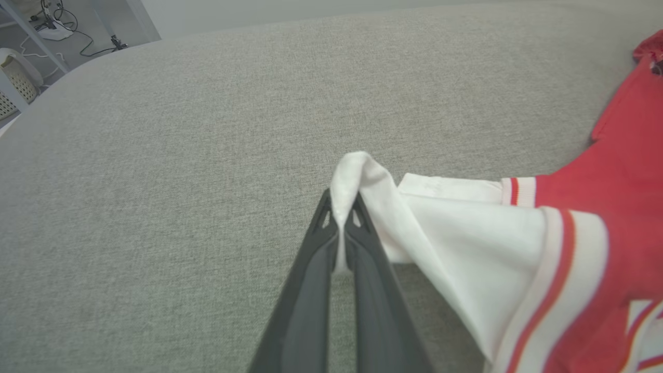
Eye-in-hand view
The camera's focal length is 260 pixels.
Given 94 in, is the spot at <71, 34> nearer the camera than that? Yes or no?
yes
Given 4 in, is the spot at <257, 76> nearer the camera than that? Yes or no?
no
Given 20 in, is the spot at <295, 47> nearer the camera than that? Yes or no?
yes
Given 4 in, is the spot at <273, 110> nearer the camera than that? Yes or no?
no
